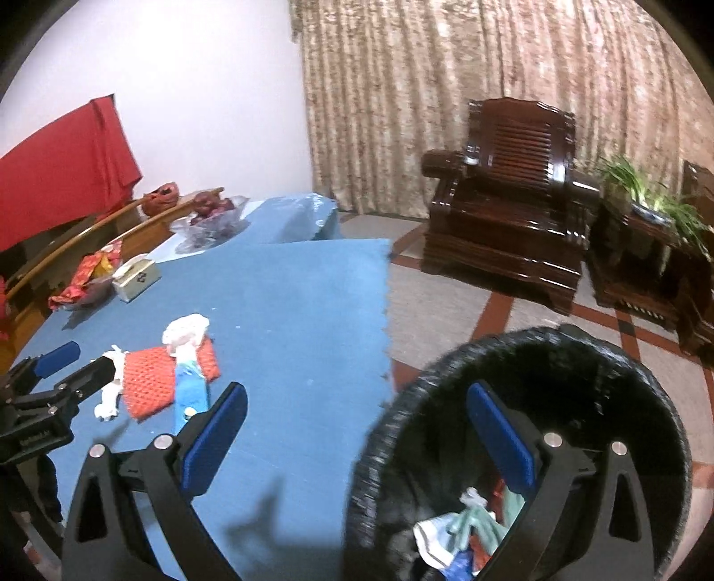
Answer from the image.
bin position in the image: (383, 447)
